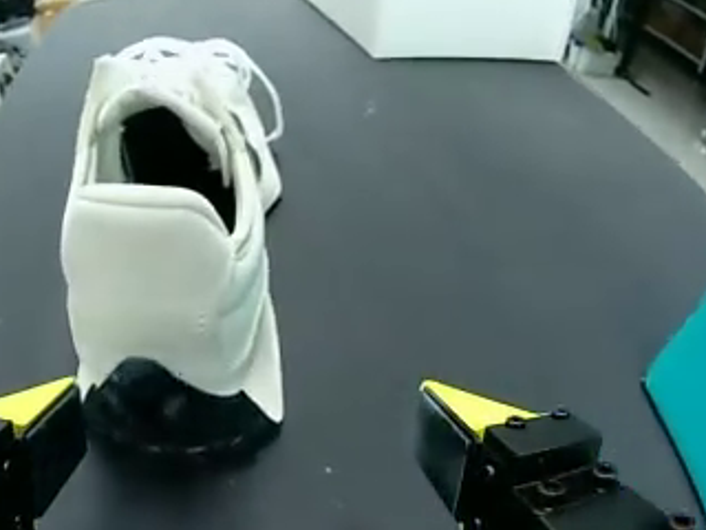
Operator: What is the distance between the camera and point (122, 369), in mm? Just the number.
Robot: 127
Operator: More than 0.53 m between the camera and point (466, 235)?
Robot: No.
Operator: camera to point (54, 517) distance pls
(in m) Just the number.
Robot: 0.141
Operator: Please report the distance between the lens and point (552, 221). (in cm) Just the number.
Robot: 32.0
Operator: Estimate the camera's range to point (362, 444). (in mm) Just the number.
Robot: 193
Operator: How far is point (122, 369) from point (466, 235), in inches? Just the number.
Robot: 9.0
